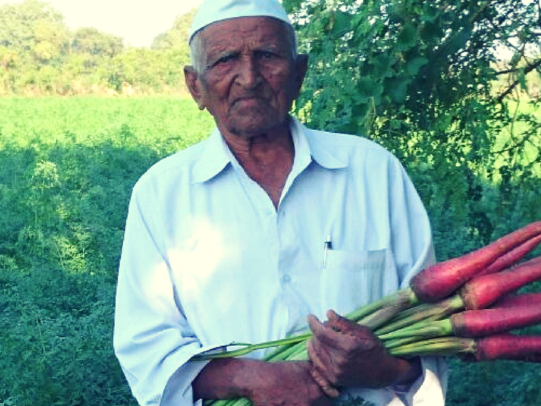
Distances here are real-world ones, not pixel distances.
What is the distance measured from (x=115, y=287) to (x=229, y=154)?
5.48 meters

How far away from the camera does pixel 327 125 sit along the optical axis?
14.3 feet

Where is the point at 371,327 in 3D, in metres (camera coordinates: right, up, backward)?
(0.20, -0.25, -2.26)

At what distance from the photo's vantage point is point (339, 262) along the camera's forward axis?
2367mm

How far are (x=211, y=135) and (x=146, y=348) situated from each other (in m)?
0.54

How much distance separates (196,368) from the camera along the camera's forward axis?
2.33 meters

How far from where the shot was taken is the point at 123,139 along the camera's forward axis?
1778 cm

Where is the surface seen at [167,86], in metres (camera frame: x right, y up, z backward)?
(-4.74, 5.38, -51.97)

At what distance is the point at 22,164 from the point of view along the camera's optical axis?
51.4 feet

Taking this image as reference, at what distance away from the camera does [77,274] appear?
846 cm

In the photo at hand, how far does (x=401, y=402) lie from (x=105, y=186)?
10.9 meters

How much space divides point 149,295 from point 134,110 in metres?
30.8

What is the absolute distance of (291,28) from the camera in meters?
2.48

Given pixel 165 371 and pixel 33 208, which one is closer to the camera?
pixel 165 371

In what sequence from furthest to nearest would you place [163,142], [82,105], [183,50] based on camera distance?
[183,50]
[82,105]
[163,142]

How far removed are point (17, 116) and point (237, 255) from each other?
2775cm

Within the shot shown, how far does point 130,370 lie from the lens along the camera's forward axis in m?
2.41

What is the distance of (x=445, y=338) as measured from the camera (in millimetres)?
2283

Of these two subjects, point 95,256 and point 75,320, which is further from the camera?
point 95,256

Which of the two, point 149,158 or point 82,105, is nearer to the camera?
point 149,158

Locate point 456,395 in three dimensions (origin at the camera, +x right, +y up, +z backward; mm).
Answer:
(944, -978, -5706)

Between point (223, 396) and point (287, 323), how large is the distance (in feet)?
0.66

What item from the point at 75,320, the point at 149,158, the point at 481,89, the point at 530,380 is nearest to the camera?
the point at 481,89
